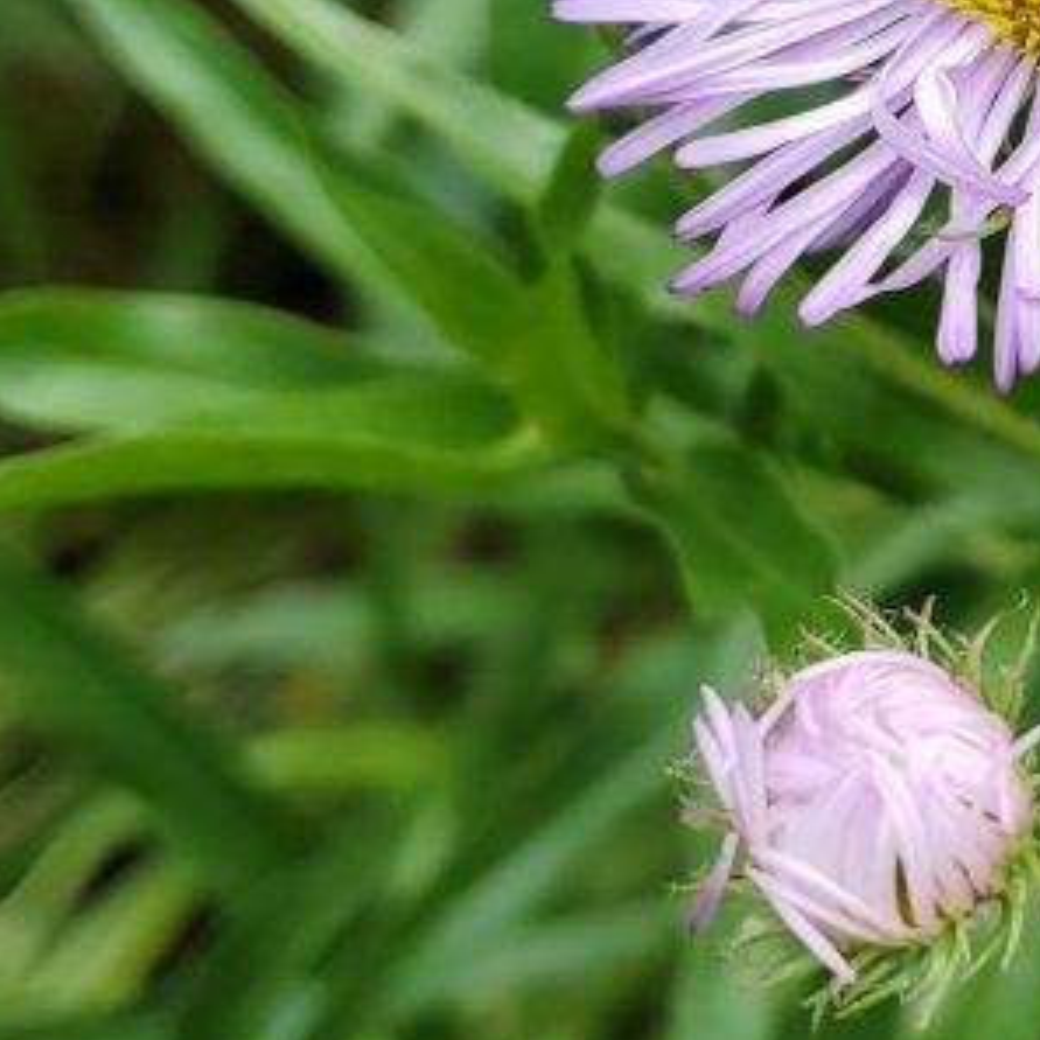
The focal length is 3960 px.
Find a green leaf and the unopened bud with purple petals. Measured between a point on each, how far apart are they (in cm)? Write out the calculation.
Green leaf: pixel (1038, 985), depth: about 17.0 cm
Unopened bud with purple petals: pixel (873, 810), depth: about 13.8 cm
Gap across the image: about 1.2 cm
Depth gap = 17.0 - 13.8 = 3.2 cm
Straight-line distance = sqrt(gap across the image^2 + depth gap^2) = sqrt(1.2^2 + 3.2^2) = 3.4 cm
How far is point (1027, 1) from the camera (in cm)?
15.7
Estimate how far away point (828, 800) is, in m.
0.138
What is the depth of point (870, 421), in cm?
17.0
